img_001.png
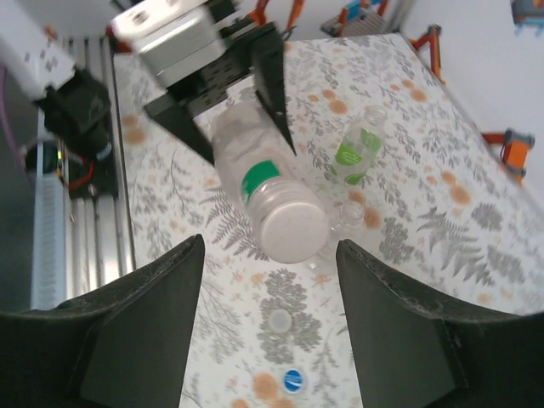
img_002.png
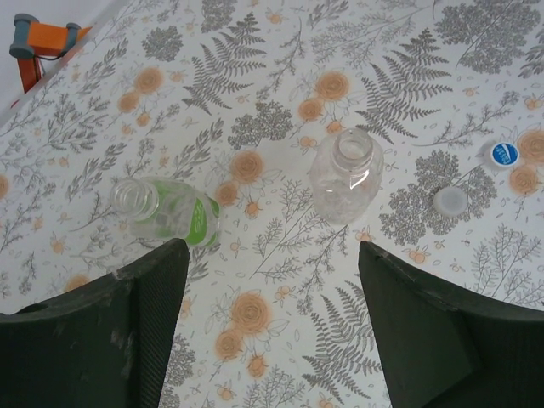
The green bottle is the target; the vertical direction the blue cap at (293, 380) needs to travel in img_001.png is up.
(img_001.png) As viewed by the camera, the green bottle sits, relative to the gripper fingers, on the right.
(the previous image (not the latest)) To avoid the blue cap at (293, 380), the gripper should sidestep left.
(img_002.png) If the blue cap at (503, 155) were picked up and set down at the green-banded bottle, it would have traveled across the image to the left.
